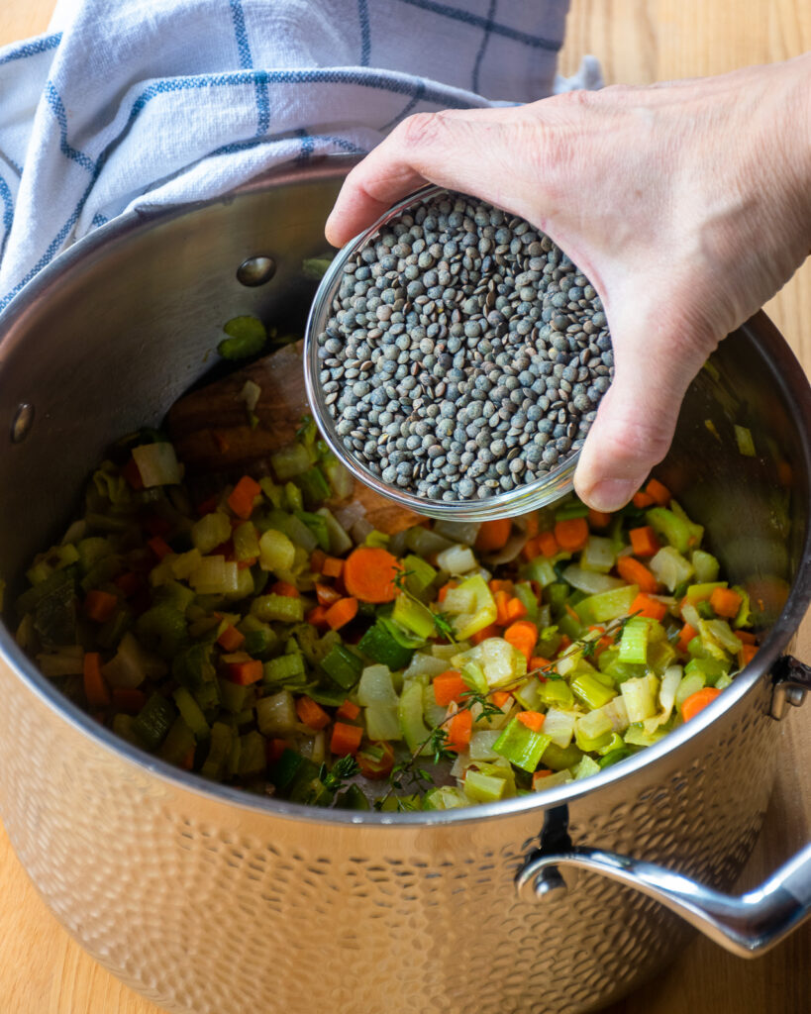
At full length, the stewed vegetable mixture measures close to 25 cm.
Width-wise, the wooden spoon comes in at 5 cm.
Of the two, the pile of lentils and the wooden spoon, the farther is the wooden spoon.
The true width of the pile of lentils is 9 cm.
